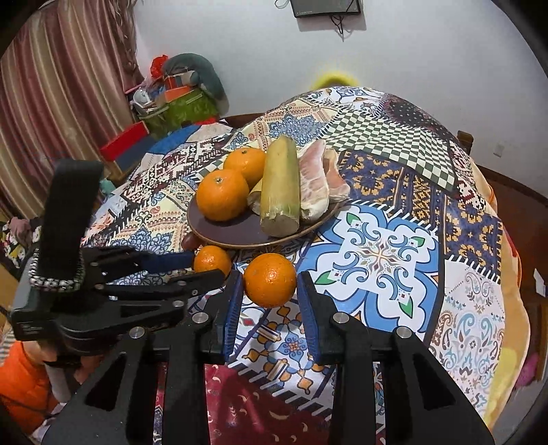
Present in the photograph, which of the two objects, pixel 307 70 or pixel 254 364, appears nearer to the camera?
pixel 254 364

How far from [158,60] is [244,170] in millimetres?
2048

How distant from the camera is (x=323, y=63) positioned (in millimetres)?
1004

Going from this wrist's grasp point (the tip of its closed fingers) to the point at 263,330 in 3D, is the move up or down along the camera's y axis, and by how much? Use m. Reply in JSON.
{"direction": "down", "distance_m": 0.044}

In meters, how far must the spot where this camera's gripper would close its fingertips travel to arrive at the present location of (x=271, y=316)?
0.047

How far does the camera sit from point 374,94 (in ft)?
1.447

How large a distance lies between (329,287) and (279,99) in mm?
1529

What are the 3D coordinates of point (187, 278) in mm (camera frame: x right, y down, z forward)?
(-63, 40, 153)

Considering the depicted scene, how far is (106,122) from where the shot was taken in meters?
1.223

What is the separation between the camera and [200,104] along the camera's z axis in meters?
1.411

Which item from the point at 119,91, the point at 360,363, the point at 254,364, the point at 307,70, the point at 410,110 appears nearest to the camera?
the point at 360,363

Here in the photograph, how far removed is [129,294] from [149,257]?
0.069 metres

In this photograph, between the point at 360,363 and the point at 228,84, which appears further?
the point at 228,84

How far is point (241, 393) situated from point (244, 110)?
1774mm

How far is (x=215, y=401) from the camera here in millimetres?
114

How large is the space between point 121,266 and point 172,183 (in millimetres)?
191

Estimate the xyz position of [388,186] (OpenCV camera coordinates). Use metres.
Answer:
(0.157, -0.054, 0.241)

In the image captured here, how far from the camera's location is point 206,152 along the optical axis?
0.395 metres

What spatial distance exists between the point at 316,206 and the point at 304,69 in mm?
1366

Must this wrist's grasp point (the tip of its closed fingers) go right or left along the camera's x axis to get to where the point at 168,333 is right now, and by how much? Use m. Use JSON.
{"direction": "left", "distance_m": 0.039}

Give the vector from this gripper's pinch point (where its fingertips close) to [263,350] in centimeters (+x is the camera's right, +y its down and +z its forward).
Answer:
(-0.4, 5.6, 1.1)

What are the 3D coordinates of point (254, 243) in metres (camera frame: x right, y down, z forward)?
(-0.012, 0.016, 0.203)

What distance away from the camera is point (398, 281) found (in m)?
0.150

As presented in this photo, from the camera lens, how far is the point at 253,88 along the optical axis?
4.388 feet

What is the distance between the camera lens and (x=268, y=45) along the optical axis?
1024 mm

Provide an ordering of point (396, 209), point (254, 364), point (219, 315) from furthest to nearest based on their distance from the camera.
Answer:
point (396, 209) → point (254, 364) → point (219, 315)

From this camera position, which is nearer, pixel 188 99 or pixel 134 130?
pixel 134 130
